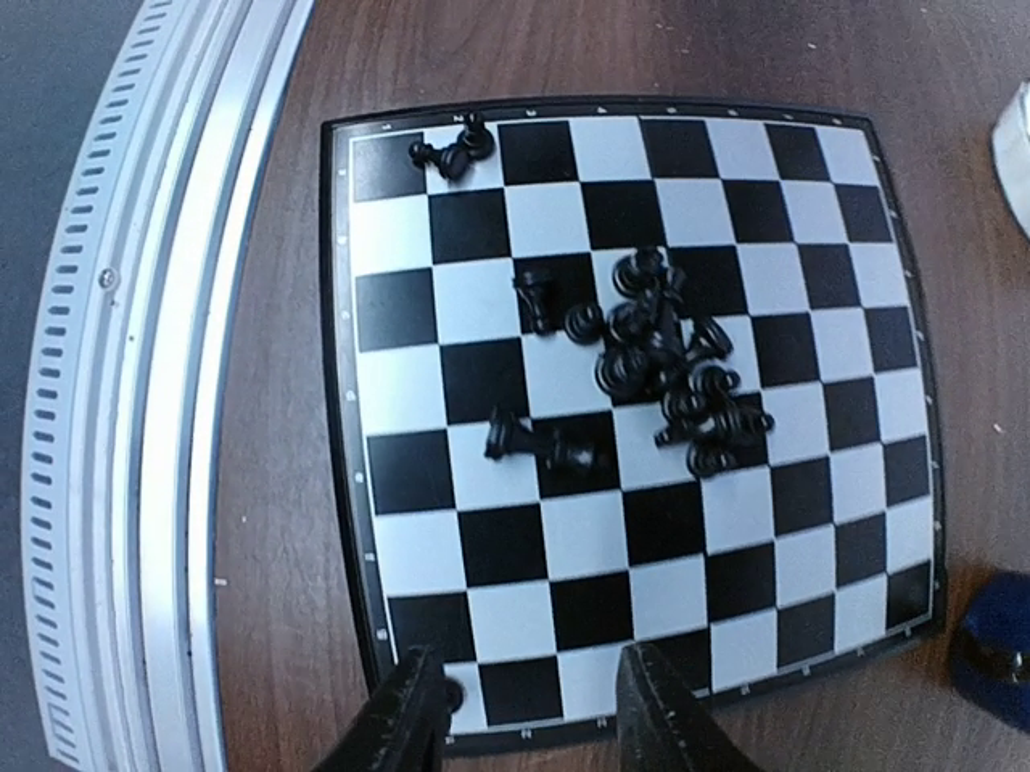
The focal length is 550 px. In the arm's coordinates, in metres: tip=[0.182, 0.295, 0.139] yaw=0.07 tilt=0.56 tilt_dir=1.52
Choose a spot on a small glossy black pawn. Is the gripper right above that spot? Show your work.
Small glossy black pawn: at (585, 320)
Going straight down, the gripper lands at: (509, 567)
Error right in the image ≈ 0.030 m
Error up in the image ≈ 0.092 m
Image right, in the arm's axes = (cos(yaw), sin(yaw)) = (cos(0.07), sin(0.07)) = (0.998, 0.070)
Image up, in the arm's axes = (-sin(yaw), cos(yaw)) = (-0.070, 0.998)
Move = error right · image right + error up · image up = 0.030 · (0.998, 0.070) + 0.092 · (-0.070, 0.998) = (0.023, 0.094) m
New position = tip + move = (0.182, 0.295) + (0.023, 0.094) = (0.205, 0.389) m
Length of the move = √(0.023² + 0.094²) = 0.097 m
Lined up (within 0.02 m)? 0.097 ≥ 0.02, so no
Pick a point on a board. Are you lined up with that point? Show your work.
Board: at (792, 566)
Going straight down, the gripper lands at: (509, 567)
Error right in the image ≈ 0.121 m
Error up in the image ≈ -0.009 m
Image right, in the arm's axes = (cos(yaw), sin(yaw)) = (cos(0.07), sin(0.07)) = (0.998, 0.070)
Image up, in the arm's axes = (-sin(yaw), cos(yaw)) = (-0.070, 0.998)
Move = error right · image right + error up · image up = 0.121 · (0.998, 0.070) + (-0.009) · (-0.070, 0.998) = (0.121, -0.001) m
New position = tip + move = (0.182, 0.295) + (0.121, -0.001) = (0.303, 0.294) m
Length of the move = √(0.121² + (-0.001)²) = 0.121 m
Lined up (within 0.02 m)? 0.121 ≥ 0.02, so no
